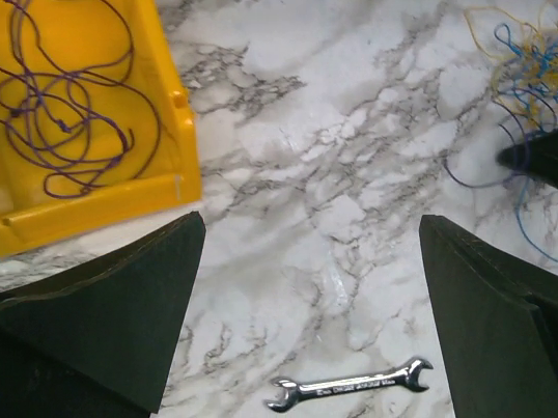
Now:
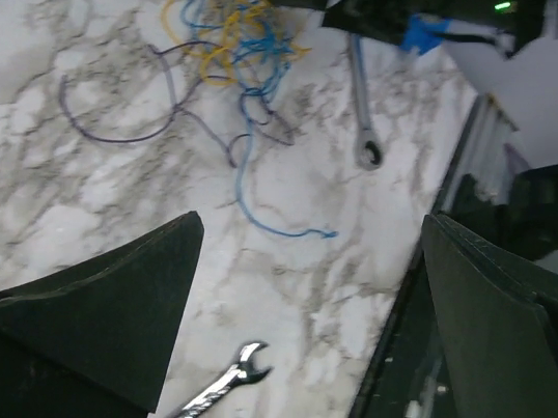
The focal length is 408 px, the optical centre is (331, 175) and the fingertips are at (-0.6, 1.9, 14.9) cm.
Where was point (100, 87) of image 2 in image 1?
[399, 121]
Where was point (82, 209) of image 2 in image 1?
[357, 203]
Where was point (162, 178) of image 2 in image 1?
[412, 203]
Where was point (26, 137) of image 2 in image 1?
[346, 141]
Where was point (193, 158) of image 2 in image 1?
[438, 196]
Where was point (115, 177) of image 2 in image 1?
[384, 190]
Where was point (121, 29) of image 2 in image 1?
[428, 81]
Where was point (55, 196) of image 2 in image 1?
[346, 188]
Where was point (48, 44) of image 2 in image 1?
[380, 80]
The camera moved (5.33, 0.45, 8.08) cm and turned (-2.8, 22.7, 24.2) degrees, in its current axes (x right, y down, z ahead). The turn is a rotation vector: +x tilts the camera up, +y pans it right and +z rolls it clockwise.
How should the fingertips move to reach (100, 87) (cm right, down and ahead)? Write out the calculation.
Same point in image 1: (399, 121)
Lens distortion: small
Corrected for the turn = (399, 121) rotated by (2.8, -22.7, -24.2) degrees = (206, 110)
Shift in x = 206 − 100 = 106 px
Pixels from centre = 206 − 331 = -125 px
Depth = (focal length × move right − pixels from centre × move ahead) ÷ shift = (408 × 5.33 − (-125) × 8.08) ÷ 106 = (2174.64 − (-1010)) ÷ 106 = 3184.64 ÷ 106 = 30.0 cm
Right of the camera ≈ -17.2 cm
Down from the camera ≈ -6.5 cm
From the fingertips = (right, down, depth) − fingertips = (-17.2, -6.5, 30.0) − (-0.6, 1.9, 14.9) = (-16.6, -8.4, 15.1) cm
Would the fingertips close on that exact spot? no
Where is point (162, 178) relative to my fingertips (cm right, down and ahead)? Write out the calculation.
Same point in image 1: (412, 203)
Lens distortion: small
Corrected for the turn = (412, 203) rotated by (2.8, -22.7, -24.2) degrees = (253, 182)
Shift in x = 253 − 162 = 91 px
Pixels from centre = 253 − 331 = -78 px
Depth = (focal length × move right − pixels from centre × move ahead) ÷ shift = (408 × 5.33 − (-78) × 8.08) ÷ 91 = (2174.64 − (-630.24)) ÷ 91 = 2804.88 ÷ 91 = 30.8 cm
Right of the camera = (x − centre x) × depth ÷ focal length = (162 − 331) × 30.8 ÷ 408 = -12.8 cm
Down from the camera = (y − centre y) × depth ÷ focal length = (178 − 175) × 30.8 ÷ 408 = 0.2 cm
From the fingertips = (right, down, depth) − fingertips = (-12.8, 0.2, 30.8) − (-0.6, 1.9, 14.9) = (-12.2, -1.7, 15.9) cm
Would the fingertips close on that exact spot? no
